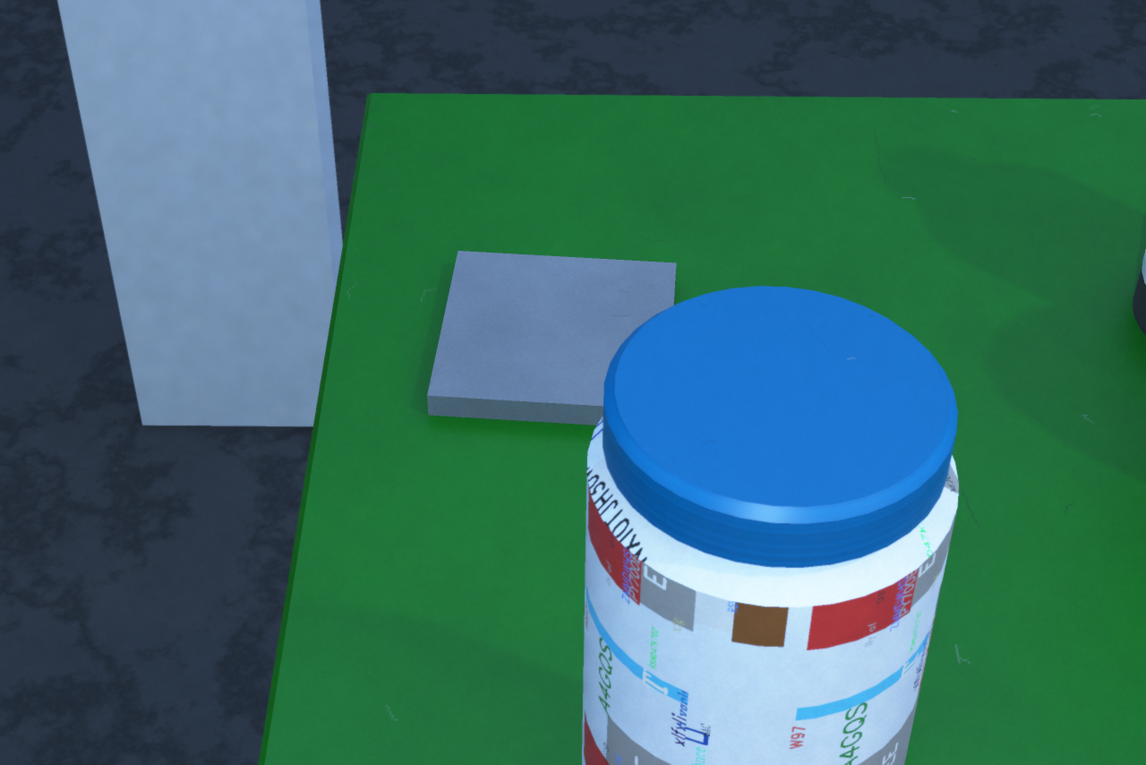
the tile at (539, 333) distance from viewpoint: 573 mm
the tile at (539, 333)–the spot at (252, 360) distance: 1197 mm
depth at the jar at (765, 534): 314 mm
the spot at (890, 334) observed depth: 347 mm
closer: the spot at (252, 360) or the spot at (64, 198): the spot at (252, 360)
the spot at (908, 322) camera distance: 590 mm
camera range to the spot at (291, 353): 1727 mm
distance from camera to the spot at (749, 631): 327 mm
